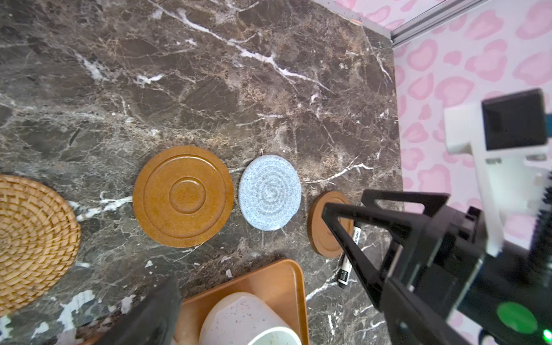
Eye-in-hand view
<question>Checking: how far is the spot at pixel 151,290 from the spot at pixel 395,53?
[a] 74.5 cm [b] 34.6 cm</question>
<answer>[a]</answer>
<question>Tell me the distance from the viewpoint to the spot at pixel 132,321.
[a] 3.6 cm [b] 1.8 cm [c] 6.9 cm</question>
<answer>[c]</answer>
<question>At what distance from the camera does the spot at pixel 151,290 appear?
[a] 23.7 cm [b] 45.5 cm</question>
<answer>[a]</answer>
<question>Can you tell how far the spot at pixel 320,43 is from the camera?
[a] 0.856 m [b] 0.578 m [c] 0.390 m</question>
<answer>[c]</answer>
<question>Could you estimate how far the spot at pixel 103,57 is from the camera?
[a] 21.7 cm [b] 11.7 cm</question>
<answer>[a]</answer>
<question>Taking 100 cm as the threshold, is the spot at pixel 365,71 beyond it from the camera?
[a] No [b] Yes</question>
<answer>[a]</answer>
